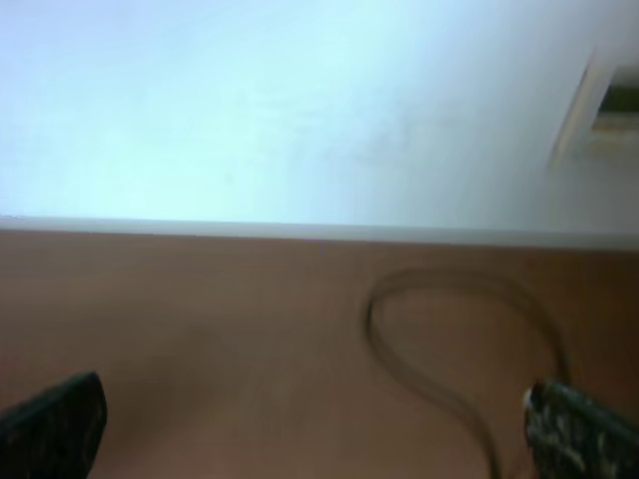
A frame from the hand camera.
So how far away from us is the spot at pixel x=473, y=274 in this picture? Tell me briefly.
Along the camera's viewing axis, the spot at pixel x=473, y=274 is 23.3in out.
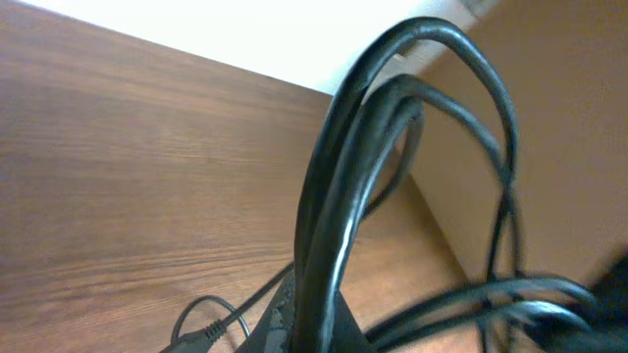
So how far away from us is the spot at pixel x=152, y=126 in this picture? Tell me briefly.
Along the camera's viewing axis, the spot at pixel x=152, y=126 is 18.2in out.
